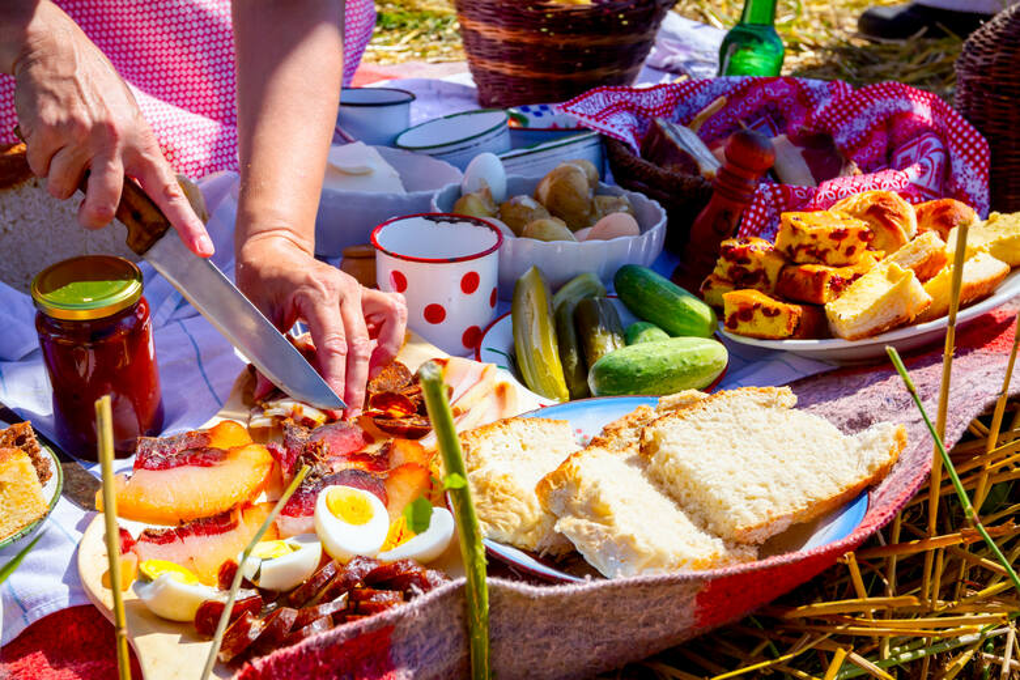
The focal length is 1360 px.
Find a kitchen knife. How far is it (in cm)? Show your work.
Pixel: (221, 301)
Edges: (122, 202), (344, 408)
Size in the image = √((344 - 122)² + (408 - 202)²) = 303 px
Real size ≈ 19.8 cm
Distance from the camera = focal length · real size / size in the image = 1360 · 19.8 / 303 = 88.9 cm
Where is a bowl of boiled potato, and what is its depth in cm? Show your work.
Pixel: (557, 220)
Edges: (434, 196), (662, 241)
Size in the image = √((662 - 434)² + (241 - 196)²) = 232 px
Real size ≈ 19.3 cm
Distance from the camera = focal length · real size / size in the image = 1360 · 19.3 / 232 = 113.1 cm
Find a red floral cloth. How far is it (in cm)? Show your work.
Pixel: (844, 113)
Edges: (569, 101), (985, 160)
Size in the image = √((985 - 569)² + (160 - 101)²) = 420 px
Real size ≈ 38.9 cm
Distance from the camera = focal length · real size / size in the image = 1360 · 38.9 / 420 = 126.0 cm
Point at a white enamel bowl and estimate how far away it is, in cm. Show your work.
Pixel: (566, 250)
Edges: (433, 208), (661, 245)
Size in the image = √((661 - 433)² + (245 - 208)²) = 231 px
Real size ≈ 18.6 cm
Distance from the camera = focal length · real size / size in the image = 1360 · 18.6 / 231 = 109.5 cm
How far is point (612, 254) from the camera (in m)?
1.100
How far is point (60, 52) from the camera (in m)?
0.877
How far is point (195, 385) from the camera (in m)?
0.982
